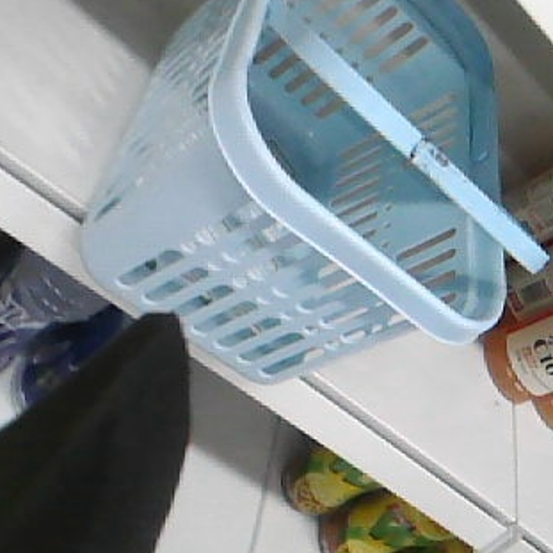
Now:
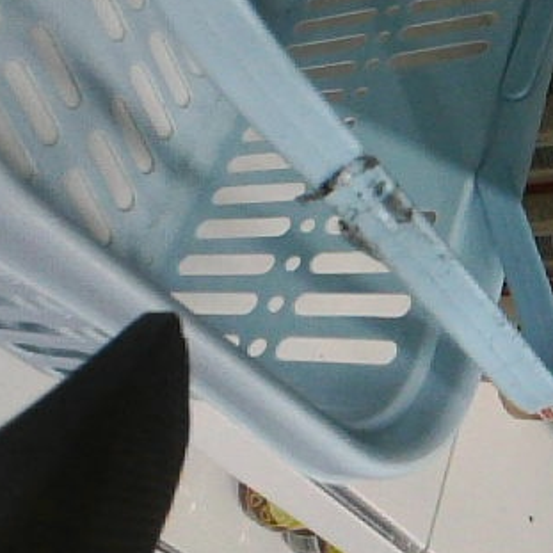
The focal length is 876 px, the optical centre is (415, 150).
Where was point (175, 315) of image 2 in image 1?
on the gripper
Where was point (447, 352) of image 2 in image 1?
[484, 292]
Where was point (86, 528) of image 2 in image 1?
on the gripper
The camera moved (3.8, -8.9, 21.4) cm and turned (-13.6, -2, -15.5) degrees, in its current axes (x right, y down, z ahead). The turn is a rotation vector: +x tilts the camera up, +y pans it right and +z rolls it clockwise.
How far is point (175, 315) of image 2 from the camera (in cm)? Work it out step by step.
Same point in image 1: it moves with the camera, so can't triangulate
Estimated depth ≈ 11.1 cm
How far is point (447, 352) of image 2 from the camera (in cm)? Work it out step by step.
Same point in image 1: (484, 292)
Lens distortion: small
Corrected for the turn = (484, 292) rotated by (13.6, 2, 15.5) degrees = (501, 103)
Disparity in y = 103 - 352 = -249 px
Pixels from centre = 103 - 150 = -47 px
Depth = (focal length · move down - pixels from centre · move ahead) / disparity = (876 · (-8.9) - (-47) · 21.4) / (-249) = (-7796.4 - (-1005.8)) / (-249) = -6790.6 / (-249) = 27.3 cm
